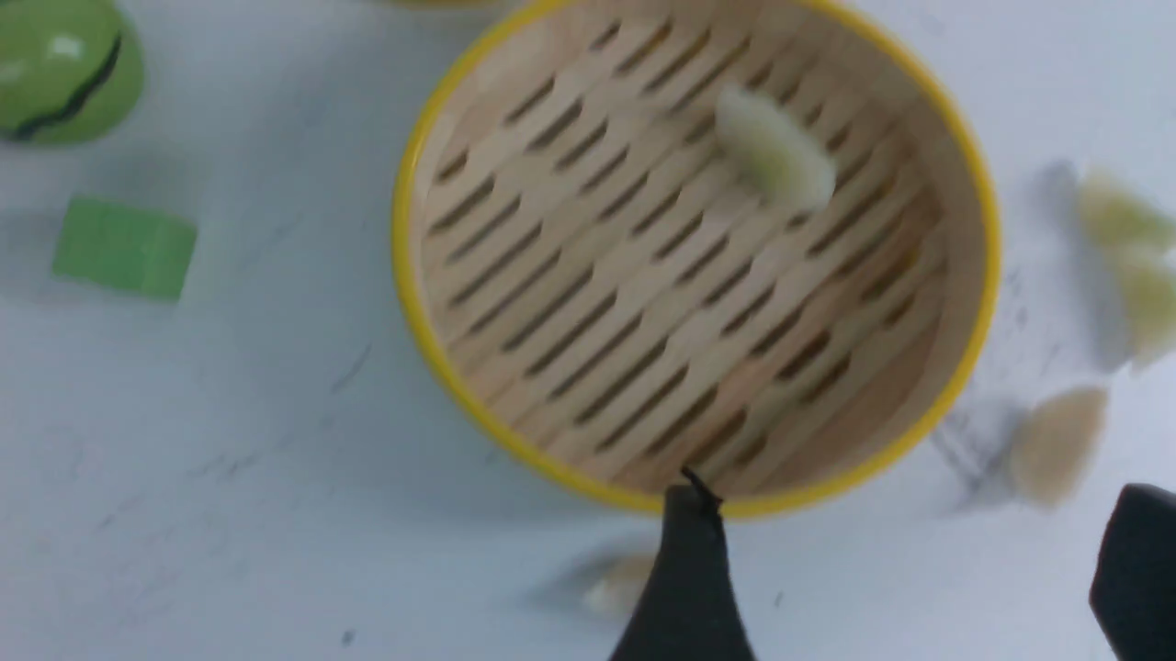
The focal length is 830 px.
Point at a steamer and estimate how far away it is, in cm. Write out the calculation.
Position in the image: (419, 276)
Edges: (395, 258), (1000, 258)
Size in pixels = 1000 - 395 = 605 px
Physical size: about 22.3 cm
Depth = focal length * physical size / size in pixels = 830 * 22.3 / 605 = 30.6 cm
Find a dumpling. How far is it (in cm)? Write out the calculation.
Position in the image: (774, 158)
Edges: (718, 97), (827, 205)
Size in pixels = sqrt((827 - 718)^2 + (205 - 97)^2) = 153 px
Physical size: about 6.4 cm
Depth = focal length * physical size / size in pixels = 830 * 6.4 / 153 = 34.7 cm
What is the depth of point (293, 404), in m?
0.352
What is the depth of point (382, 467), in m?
0.351
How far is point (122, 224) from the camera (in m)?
0.327
